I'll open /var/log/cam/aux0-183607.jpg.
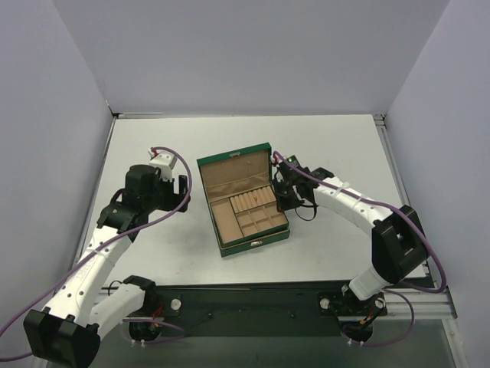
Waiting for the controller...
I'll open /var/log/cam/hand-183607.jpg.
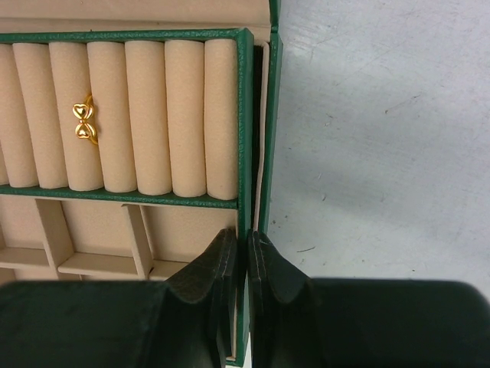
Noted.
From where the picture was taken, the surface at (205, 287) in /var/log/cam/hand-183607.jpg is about 3 in away.
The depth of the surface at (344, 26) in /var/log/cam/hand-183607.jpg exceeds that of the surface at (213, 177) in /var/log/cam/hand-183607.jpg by 2 in.
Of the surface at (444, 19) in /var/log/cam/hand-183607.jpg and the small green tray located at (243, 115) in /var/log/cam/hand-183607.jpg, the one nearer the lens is the small green tray located at (243, 115) in /var/log/cam/hand-183607.jpg.
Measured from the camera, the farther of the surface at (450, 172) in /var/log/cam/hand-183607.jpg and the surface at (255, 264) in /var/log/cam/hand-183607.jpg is the surface at (450, 172) in /var/log/cam/hand-183607.jpg.
